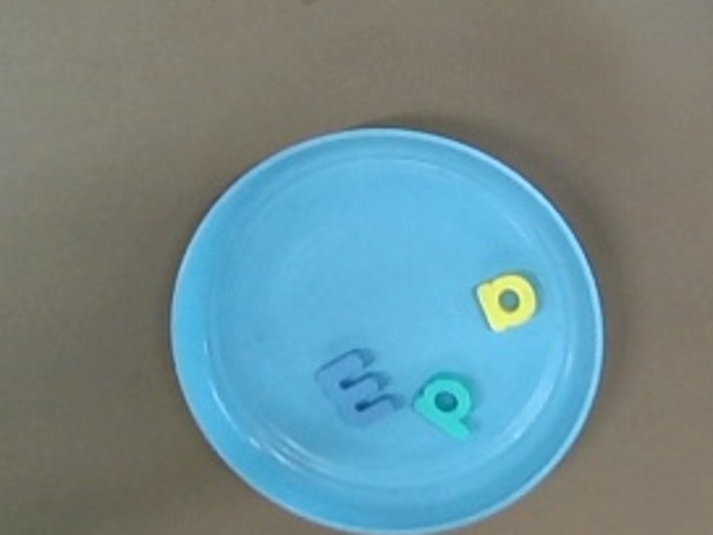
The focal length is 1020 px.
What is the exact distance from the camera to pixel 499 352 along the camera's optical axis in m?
0.481

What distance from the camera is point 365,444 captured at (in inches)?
19.68

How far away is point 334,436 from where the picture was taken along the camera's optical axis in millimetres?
500

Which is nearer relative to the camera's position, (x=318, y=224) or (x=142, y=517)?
(x=318, y=224)

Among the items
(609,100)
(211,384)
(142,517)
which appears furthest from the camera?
(142,517)

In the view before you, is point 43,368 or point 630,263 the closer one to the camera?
point 630,263

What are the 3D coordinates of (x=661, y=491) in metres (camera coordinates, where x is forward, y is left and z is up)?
(0.498, -0.156, -0.114)

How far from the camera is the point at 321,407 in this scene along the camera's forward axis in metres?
0.498

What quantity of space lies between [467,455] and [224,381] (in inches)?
4.84

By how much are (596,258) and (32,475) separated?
0.304 m

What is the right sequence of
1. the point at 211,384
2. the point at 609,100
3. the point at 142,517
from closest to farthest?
the point at 609,100 → the point at 211,384 → the point at 142,517

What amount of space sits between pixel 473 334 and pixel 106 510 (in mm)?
213

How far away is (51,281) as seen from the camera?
0.502 m

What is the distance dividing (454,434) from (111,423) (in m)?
0.171

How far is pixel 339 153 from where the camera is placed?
0.456 metres

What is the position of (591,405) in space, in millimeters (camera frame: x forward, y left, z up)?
(462, -110, -64)

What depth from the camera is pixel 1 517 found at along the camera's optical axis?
1.775ft

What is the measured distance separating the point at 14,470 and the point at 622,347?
312 mm

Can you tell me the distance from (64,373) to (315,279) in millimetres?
136

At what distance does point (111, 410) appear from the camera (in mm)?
518

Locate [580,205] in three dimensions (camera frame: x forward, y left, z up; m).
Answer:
(0.463, -0.103, 0.028)

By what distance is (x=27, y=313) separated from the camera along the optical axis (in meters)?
0.508

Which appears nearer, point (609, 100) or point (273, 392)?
point (609, 100)
